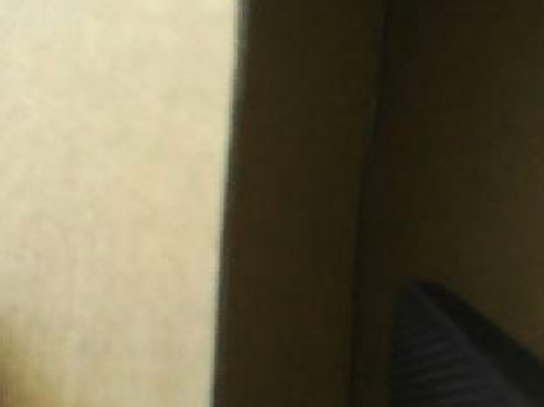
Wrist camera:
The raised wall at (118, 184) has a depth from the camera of 10.0cm.
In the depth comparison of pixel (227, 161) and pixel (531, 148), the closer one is pixel (227, 161).
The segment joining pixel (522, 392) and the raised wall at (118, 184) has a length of 4.8cm.
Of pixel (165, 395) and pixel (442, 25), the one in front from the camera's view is pixel (165, 395).
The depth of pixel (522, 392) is 9.3cm.
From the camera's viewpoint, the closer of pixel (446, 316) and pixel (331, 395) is pixel (446, 316).
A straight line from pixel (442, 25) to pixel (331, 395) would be 10.0cm long.
